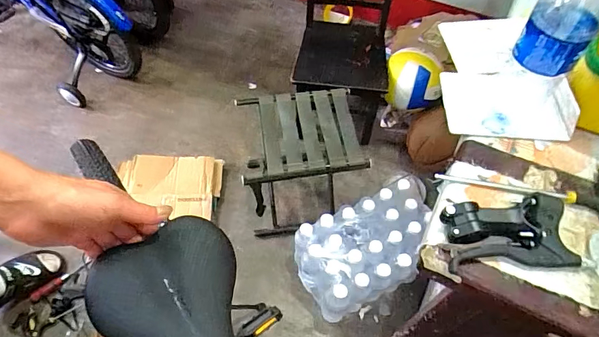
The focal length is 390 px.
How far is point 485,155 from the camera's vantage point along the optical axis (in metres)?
0.515

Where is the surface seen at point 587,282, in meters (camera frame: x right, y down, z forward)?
(0.302, 0.119, 0.415)

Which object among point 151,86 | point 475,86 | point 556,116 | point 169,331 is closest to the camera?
point 169,331

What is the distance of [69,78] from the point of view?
65.34 inches

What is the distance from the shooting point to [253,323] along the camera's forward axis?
32.53 inches

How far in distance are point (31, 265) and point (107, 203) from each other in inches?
38.88

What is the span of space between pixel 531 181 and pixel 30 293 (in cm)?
130.0

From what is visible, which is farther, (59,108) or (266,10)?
(266,10)

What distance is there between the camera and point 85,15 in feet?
4.949

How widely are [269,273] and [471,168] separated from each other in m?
0.830

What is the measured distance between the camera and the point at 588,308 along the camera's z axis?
0.402m

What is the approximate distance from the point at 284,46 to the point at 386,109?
1.804 ft

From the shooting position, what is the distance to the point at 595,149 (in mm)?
514

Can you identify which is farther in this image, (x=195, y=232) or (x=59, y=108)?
(x=59, y=108)

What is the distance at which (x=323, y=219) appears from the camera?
42.65 inches

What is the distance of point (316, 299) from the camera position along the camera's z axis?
1.144m

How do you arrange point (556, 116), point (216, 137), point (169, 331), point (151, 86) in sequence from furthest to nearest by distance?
point (151, 86)
point (216, 137)
point (556, 116)
point (169, 331)

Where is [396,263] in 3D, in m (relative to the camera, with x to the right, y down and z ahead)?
(0.252, 0.247, 1.025)

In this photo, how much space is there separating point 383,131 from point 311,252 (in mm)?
687

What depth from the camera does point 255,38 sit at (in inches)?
67.94

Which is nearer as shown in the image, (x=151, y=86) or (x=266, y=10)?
(x=151, y=86)

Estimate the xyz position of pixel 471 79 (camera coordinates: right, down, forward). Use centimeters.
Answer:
(25.7, -13.3, 58.8)

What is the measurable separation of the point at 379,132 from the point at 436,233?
1.127m
